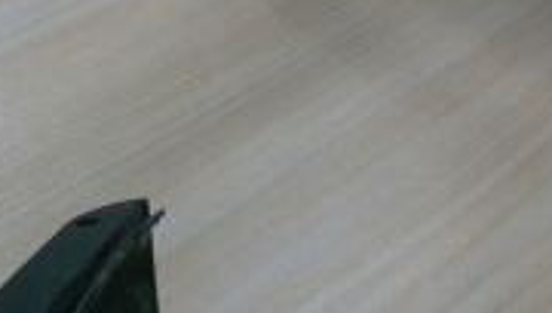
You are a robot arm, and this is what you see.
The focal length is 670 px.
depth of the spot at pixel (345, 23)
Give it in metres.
Maybe 0.194 metres.

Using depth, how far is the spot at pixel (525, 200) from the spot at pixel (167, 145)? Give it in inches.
It comes to 3.5 inches.

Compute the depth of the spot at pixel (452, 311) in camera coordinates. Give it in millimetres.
Roughly 137 millimetres from the viewpoint.

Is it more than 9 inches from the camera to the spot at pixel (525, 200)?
Nope.

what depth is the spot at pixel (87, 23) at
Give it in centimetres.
19.6 centimetres or so.

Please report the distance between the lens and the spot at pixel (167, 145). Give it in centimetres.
It's about 16.7 centimetres away.

